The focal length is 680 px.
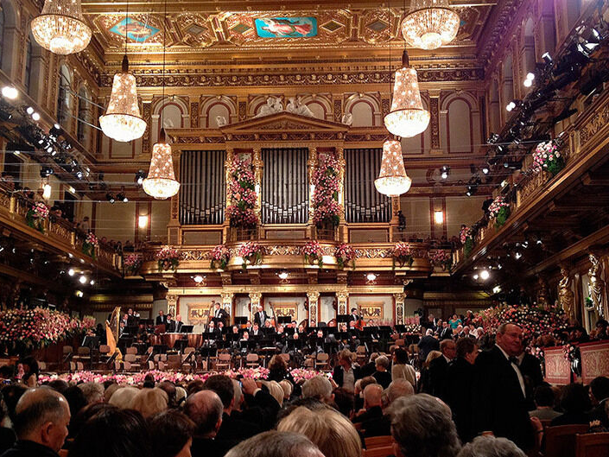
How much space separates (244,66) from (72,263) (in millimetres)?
9953

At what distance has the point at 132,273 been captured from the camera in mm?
22690

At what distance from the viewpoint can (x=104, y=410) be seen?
2387mm

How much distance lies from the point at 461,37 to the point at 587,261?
39.3ft

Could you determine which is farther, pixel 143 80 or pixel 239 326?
pixel 143 80

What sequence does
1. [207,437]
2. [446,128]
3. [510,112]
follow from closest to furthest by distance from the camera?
[207,437] → [510,112] → [446,128]

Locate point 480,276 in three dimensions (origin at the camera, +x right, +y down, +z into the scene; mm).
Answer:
(5519, 1515, 21250)

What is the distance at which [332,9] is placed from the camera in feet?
73.2

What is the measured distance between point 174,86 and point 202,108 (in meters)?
1.39

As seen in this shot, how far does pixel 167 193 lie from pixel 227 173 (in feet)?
36.0

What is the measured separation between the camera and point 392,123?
953 centimetres

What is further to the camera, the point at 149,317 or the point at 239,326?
the point at 149,317

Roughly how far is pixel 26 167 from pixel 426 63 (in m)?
14.3

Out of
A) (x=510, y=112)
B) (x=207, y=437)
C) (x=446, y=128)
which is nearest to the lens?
(x=207, y=437)

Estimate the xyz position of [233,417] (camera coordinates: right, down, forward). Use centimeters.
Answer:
(-51, 136, 490)

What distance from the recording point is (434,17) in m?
8.66

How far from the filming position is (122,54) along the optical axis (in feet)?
83.5

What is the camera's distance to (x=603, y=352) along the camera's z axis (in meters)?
9.09

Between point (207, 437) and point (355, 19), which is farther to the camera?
point (355, 19)

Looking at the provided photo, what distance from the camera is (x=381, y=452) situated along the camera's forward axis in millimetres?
3914

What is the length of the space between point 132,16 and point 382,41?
879 centimetres

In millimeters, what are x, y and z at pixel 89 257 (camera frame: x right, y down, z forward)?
(-6334, 865, 20052)

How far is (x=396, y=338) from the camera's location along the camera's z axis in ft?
51.6
